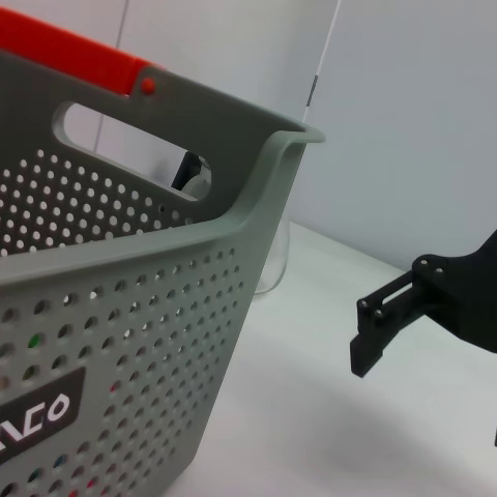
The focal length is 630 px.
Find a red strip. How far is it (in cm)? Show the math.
Location: (49, 46)
Endpoints: (63, 71), (76, 35)
Apparent size = sqrt((76 - 63)**2 + (71 - 35)**2) = 38 px
Physical size ~ 2.2 cm
Depth = focal length * physical size / apparent size = 630 * 2.2 / 38 = 36.5 cm
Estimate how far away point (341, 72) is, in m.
0.827
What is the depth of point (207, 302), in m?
0.259
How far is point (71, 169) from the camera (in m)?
0.381
